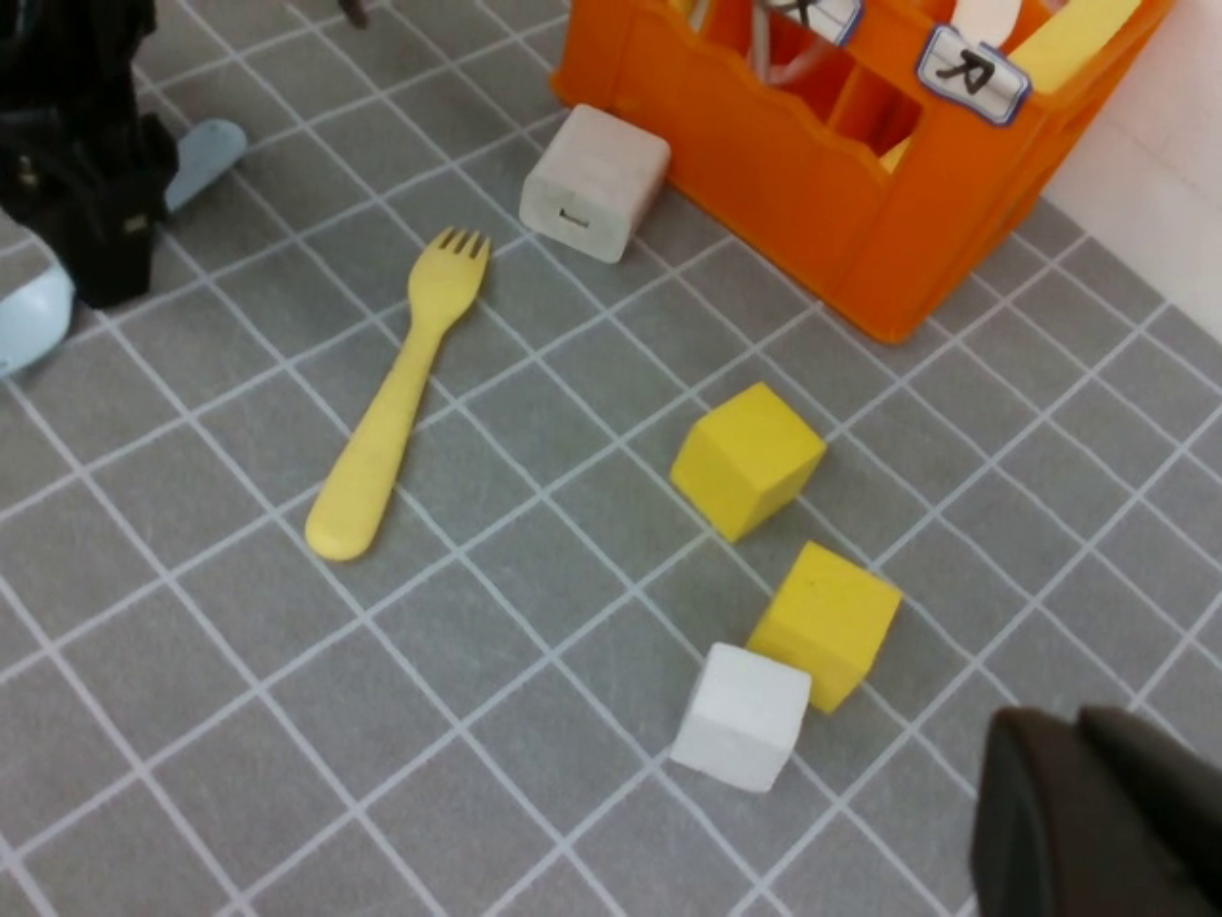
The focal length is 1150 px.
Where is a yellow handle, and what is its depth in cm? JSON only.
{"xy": [350, 507], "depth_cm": 39.1}
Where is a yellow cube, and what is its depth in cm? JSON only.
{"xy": [749, 457], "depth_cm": 40.0}
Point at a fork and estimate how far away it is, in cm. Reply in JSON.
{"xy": [447, 276], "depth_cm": 45.2}
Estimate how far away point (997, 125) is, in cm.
39.5
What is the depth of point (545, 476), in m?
0.422
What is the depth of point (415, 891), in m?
0.339
